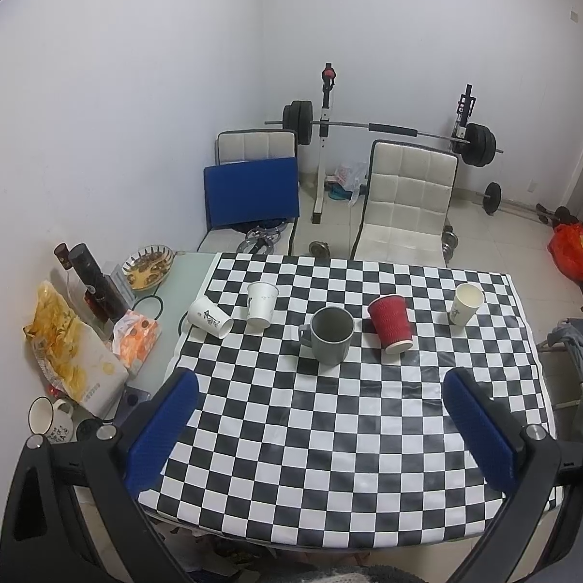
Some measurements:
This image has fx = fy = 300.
How much is the width of the red paper cup at (390, 324)? Measure in cm. Format: JSON

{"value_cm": 7.3}

In this picture, how far from the camera is the red paper cup at (390, 324)? Measure in cm. Format: JSON

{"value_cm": 58.5}

What is the distance between the camera and the cream cup at (466, 303)? Measure in cm. Format: JSON

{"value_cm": 60.1}

Which has the lower depth value, the checkered table at (341, 428) or the white printed cup at (209, 317)? Format: JSON

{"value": "checkered table"}

Camera-wise, the barbell rack at (389, 128) or the bowl at (148, 265), which is closer? Format: JSON

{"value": "bowl"}

